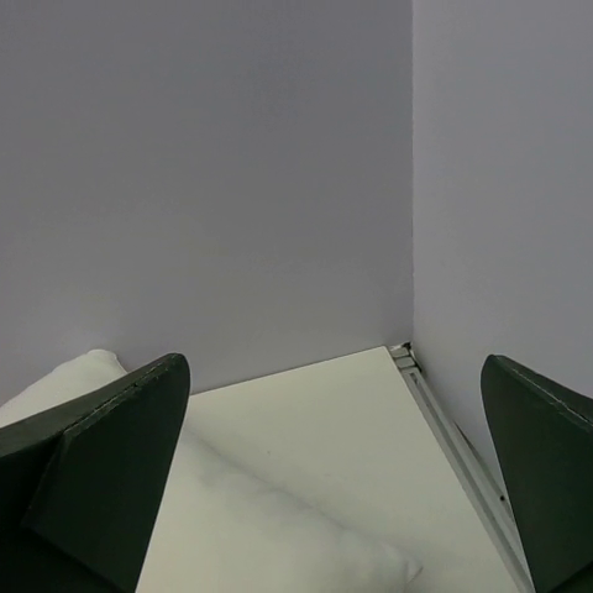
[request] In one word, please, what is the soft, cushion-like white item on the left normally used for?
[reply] Sleeping
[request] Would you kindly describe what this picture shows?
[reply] A white pillow lies on a flat white surface in the corner of two plain grey walls, with two dark gripper fingers at the edges of the view.
[request] if the hand moves 2 cm straight ahead, does it still fall short of the pillow at [251, 519]
[reply] Yes
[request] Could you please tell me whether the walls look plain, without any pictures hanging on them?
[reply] Yes, the walls look plain, with no pictures on them.
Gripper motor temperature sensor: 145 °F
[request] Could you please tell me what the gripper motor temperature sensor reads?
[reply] 145 °F
[request] Operator question: is the pillow at [251, 519] to the gripper's left in this view?
[reply] Yes
